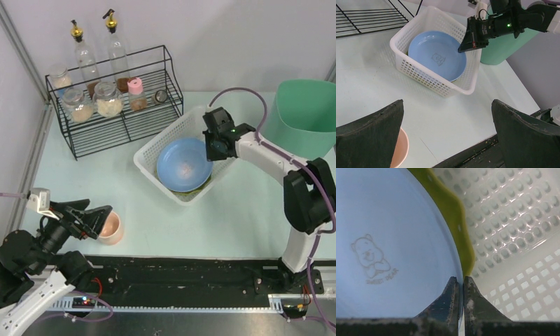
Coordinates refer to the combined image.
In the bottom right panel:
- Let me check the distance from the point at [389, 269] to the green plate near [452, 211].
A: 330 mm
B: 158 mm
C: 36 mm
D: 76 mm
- D
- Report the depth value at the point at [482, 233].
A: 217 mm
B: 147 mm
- A
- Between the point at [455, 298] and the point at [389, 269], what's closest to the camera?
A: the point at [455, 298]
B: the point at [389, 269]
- A
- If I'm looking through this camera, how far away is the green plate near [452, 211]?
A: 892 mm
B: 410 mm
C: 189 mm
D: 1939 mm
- C
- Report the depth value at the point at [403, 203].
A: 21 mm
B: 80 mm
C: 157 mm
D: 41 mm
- C
